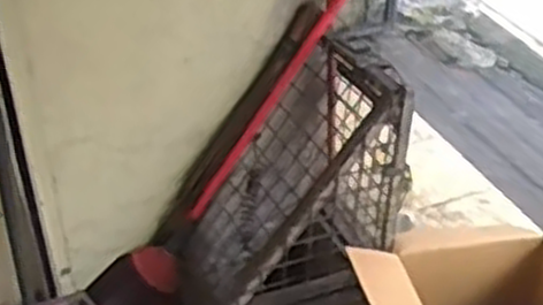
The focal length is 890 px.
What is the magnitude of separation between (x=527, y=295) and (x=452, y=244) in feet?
0.888

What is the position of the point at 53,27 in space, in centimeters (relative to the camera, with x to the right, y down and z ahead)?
(-43.0, -24.7, 175.4)

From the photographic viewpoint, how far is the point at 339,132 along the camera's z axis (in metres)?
1.920

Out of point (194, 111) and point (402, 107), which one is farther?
point (194, 111)

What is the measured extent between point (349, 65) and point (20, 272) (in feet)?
2.759

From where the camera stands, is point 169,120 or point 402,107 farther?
point 169,120

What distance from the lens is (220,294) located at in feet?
6.269

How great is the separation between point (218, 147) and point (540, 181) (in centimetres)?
107.0

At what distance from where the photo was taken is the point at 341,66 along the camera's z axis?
1.921 m

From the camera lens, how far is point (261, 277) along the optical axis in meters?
1.886

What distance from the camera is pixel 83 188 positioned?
1.960 metres

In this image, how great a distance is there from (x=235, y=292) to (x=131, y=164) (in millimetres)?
378

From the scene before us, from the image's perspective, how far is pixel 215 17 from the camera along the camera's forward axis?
191.4 cm

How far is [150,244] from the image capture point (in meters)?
2.079

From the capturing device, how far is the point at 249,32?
1.958 meters

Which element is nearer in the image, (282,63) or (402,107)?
(402,107)

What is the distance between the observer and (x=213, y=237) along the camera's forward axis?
2.037 m

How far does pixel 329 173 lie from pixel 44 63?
2.011ft

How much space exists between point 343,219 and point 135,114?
509 mm

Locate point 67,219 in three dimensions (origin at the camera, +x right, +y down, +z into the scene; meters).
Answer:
(-0.451, 0.147, 1.953)

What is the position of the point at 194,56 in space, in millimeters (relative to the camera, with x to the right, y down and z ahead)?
(-167, -208, 1944)
